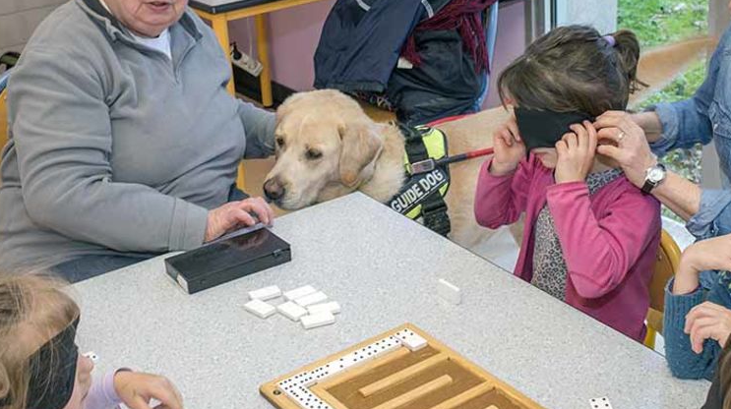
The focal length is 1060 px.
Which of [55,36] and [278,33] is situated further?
[278,33]

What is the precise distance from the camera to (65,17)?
2.11 metres

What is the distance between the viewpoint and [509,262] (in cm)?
310

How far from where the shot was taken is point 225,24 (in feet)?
11.1

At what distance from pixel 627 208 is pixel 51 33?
1149 mm

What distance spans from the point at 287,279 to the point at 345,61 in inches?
66.5

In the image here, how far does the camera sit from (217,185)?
2311 mm

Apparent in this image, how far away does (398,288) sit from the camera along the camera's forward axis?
174 centimetres

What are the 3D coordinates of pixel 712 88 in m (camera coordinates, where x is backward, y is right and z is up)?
(-2.21, 0.73, 0.24)

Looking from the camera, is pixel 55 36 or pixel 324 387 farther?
pixel 55 36

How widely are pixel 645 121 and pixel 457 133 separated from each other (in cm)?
71

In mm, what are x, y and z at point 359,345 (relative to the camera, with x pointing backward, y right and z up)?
(-1568, -9, -207)

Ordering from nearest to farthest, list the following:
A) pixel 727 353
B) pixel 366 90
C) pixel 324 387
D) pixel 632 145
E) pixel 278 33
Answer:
1. pixel 727 353
2. pixel 324 387
3. pixel 632 145
4. pixel 366 90
5. pixel 278 33

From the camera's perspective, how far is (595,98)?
5.88 feet

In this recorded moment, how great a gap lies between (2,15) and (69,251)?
2865 mm

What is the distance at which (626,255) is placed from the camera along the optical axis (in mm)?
1770

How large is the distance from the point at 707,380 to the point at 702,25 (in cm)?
213

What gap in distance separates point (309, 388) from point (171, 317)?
0.35 meters

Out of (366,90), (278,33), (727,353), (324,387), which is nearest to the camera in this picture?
(727,353)

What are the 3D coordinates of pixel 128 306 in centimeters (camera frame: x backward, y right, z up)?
(-176, -39, -17)

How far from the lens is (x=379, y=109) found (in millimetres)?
3441

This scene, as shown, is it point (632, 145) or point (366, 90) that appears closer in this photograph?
point (632, 145)

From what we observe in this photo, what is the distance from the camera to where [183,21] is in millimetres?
2323
